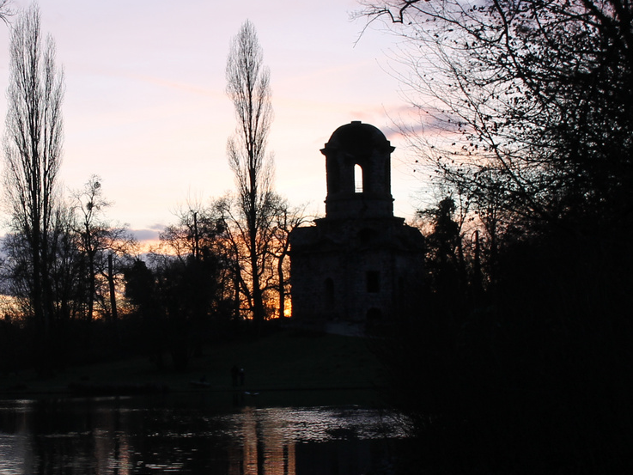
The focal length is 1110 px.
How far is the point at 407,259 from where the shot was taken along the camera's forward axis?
6528cm

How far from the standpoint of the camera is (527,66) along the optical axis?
13715 mm

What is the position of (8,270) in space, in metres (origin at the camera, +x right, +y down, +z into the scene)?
(-19.50, 2.12, 68.72)

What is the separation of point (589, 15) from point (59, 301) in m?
49.0

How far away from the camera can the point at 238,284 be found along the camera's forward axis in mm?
74932

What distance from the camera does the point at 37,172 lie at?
5202 centimetres

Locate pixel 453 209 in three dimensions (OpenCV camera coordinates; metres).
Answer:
(2.11, -0.44, 17.74)

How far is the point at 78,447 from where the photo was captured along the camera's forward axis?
66.5 feet

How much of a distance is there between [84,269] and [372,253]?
18729mm

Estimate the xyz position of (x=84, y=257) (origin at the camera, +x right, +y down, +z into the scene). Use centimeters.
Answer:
(-1487, 127, 7031)

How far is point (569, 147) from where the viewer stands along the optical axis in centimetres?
1362

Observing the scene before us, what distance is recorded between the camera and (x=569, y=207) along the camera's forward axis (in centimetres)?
1372

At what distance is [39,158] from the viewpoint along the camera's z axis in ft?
171

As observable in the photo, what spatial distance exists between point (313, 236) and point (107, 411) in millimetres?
34863

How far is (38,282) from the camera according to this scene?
5233 centimetres
